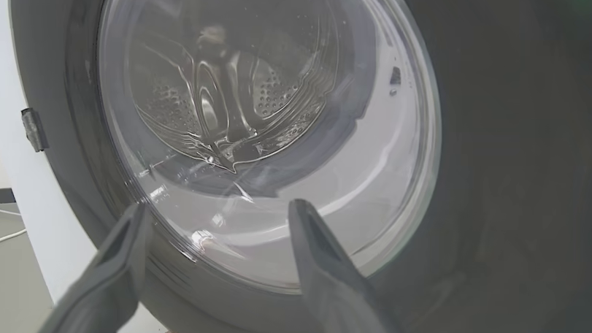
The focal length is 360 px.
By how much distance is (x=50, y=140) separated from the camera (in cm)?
36.3

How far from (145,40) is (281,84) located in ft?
0.576

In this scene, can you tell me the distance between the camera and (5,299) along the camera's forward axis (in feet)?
2.191

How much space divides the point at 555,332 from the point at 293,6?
0.385m

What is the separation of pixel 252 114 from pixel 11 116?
0.954 ft

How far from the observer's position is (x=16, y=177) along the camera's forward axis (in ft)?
1.307

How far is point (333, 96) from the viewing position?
50.0 centimetres

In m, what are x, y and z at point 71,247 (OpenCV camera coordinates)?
(-0.319, 0.116, 0.463)

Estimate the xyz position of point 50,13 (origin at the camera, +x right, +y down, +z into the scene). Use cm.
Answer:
(-23.2, -14.7, 31.3)

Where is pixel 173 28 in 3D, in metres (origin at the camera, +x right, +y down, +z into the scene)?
(-0.142, -0.160, 0.409)

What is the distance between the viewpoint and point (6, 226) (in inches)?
34.83

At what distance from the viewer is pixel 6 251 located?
79.5cm

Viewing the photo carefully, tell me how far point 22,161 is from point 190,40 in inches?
9.98

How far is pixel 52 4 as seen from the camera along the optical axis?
311mm

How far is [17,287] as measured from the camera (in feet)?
2.307

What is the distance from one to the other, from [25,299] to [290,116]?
698 mm

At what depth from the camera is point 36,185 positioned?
0.409m
